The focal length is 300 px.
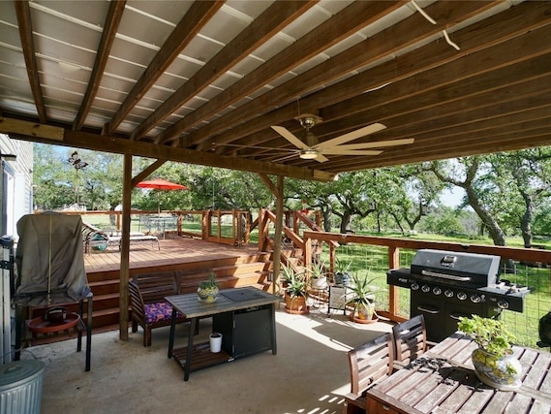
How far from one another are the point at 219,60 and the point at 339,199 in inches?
473

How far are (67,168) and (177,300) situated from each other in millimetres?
26747

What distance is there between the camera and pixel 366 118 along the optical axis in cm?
337

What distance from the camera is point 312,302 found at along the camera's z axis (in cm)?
602

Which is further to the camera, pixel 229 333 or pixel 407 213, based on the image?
pixel 407 213

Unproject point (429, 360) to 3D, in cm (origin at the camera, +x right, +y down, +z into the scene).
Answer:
(105, 104, 208)

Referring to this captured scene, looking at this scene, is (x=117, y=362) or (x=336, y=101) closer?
(x=336, y=101)

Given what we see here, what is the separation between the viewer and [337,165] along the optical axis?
6.09m

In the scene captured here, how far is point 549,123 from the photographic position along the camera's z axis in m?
3.39

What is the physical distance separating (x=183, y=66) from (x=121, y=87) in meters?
0.82

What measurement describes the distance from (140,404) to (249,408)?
38.8 inches

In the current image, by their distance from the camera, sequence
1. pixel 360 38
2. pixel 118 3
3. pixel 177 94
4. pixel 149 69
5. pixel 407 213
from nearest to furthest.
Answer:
1. pixel 118 3
2. pixel 360 38
3. pixel 149 69
4. pixel 177 94
5. pixel 407 213

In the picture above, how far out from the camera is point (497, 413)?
151cm

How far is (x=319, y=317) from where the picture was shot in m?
5.15

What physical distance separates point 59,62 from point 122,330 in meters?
3.31

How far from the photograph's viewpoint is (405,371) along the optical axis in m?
1.91

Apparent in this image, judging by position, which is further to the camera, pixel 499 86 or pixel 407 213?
pixel 407 213

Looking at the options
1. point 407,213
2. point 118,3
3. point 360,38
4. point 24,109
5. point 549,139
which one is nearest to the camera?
point 118,3

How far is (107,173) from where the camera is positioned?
22695 mm

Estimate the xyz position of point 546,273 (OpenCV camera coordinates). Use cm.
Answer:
(862, 212, 978)

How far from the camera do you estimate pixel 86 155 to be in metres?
23.7

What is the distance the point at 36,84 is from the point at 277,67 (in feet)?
6.50

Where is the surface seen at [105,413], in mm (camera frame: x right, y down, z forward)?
(-1476, 1783, 2577)
